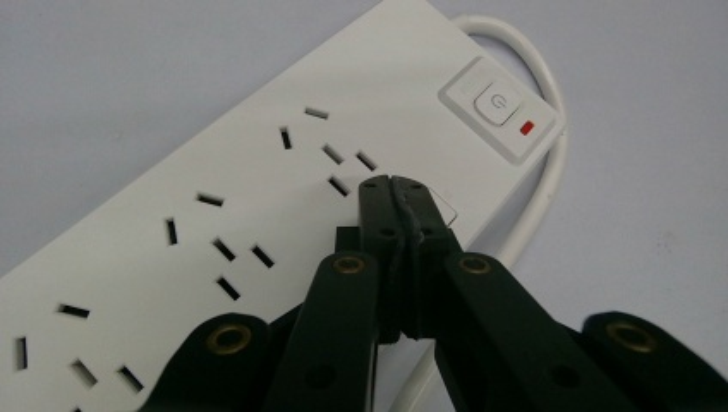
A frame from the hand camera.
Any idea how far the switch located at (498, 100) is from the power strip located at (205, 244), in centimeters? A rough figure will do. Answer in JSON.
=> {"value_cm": 11}
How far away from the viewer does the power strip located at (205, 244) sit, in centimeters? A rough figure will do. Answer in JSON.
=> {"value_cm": 11}
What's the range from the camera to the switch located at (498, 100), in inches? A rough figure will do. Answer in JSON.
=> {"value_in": 5}
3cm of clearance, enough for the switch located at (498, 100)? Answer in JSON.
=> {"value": true}
